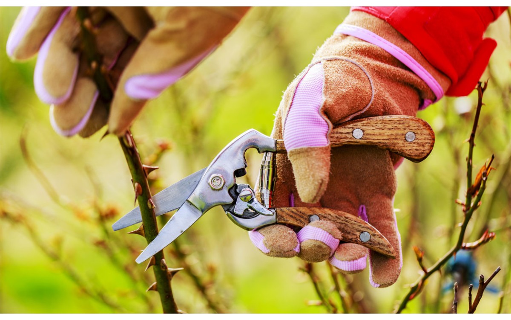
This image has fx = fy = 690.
Q: Tell me how far into the scene the glove cuff near column 397, row 50 sits, measured from the camera. Answer in millimeters. A rough figure will do.
A: 419 mm.
Q: Tell me how far into the scene the gardening glove near column 345, row 167 sits, measured from the camera. Answer in millimeters. A rough figure will do.
A: 420 mm.
Q: Tell me how far into the scene the surface at column 159, row 68 sits, measured from the camera. Answer in millimeters. A rough figure will do.
A: 348 mm.
Q: Tell me how far into the scene the pink glove cuff near column 397, row 56 sits, measured from the camera. Answer in millimeters. A rough figure will do.
A: 419 mm.
Q: Tell me how far into the scene the surface at column 360, row 44 sits, measured from the camera. Answer in millimeters. A rough figure will do.
A: 416 mm.
Q: Tell me how far into the scene the shear spring near column 267, row 179 sits, measured from the camera. Answer in millimeters. A rough figure will do.
A: 412 mm.
